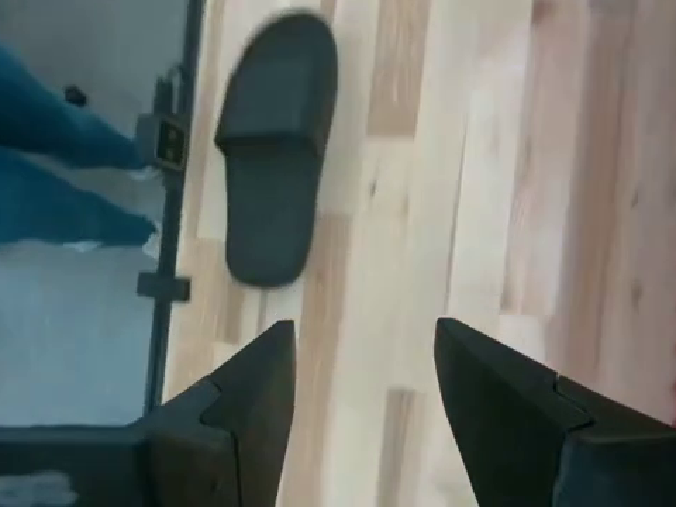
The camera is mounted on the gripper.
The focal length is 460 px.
Is pixel 595,402 further away from the camera than pixel 316,110? Return a boolean.
False
What's the distance between pixel 595,402 and pixel 316,110 in millimetres? No need to be exact. Leave out the unit.
359
nearer the camera? pixel 206,313 or pixel 261,371
pixel 261,371
I want to know how far pixel 261,371 is from pixel 295,151. (Unit: millimetres) No need to be exact. Leave out the unit.
352
Range to pixel 513,149 in millimetres? No need to be exact. Leave out the unit.
404
Checking: how far is pixel 295,151 from my camera right now in millimetres? No need to be exact. Leave out the unit.
408
In this image, is pixel 445,106 over 300mm away from the camera? Return a boolean.
True
